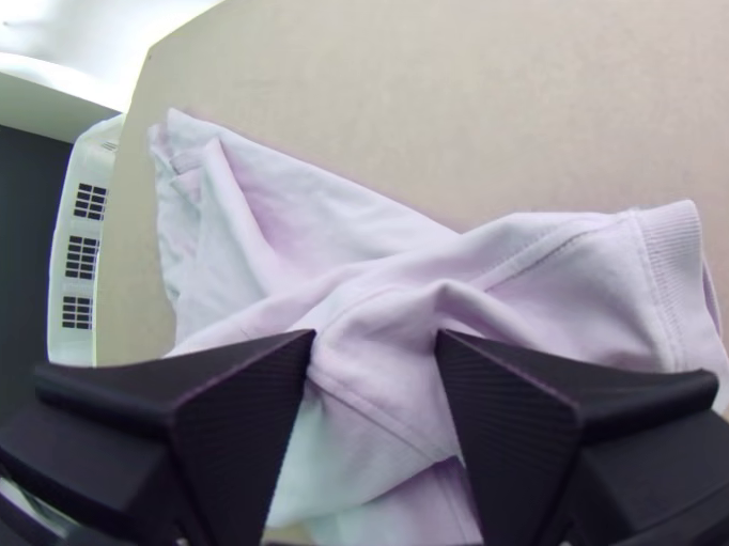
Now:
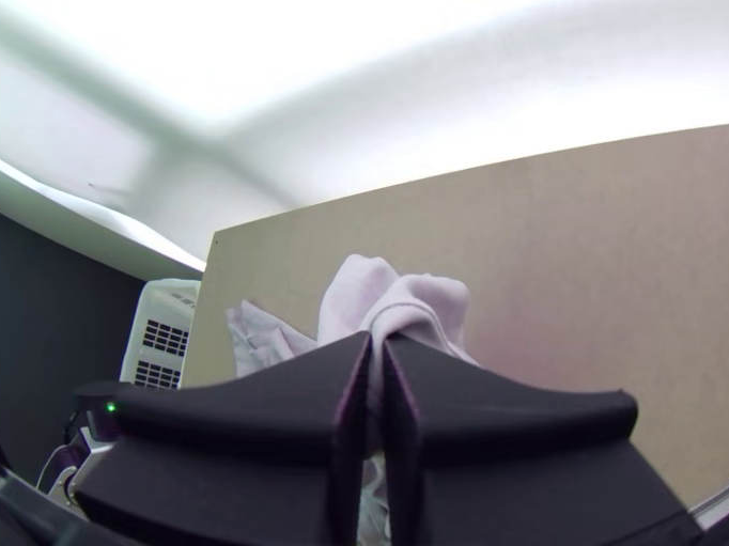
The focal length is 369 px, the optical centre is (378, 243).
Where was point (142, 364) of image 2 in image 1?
[74, 240]
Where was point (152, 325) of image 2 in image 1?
[84, 190]
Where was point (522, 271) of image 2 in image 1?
[658, 39]
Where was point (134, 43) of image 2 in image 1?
out of view
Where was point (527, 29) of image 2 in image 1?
out of view
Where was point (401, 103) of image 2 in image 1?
out of view
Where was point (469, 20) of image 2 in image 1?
out of view
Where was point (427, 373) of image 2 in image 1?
on the gripper
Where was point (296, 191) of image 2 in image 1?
out of view
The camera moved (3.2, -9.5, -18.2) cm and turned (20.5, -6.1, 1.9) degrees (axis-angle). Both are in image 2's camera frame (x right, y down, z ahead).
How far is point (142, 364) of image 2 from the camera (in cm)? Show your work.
Same point in image 1: (74, 240)
Lens distortion: too large to triangulate
Estimated depth ≈ 85.6 cm
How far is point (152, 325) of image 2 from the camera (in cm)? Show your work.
Same point in image 1: (84, 190)
Lens distortion: too large to triangulate
Estimated depth ≈ 90.1 cm
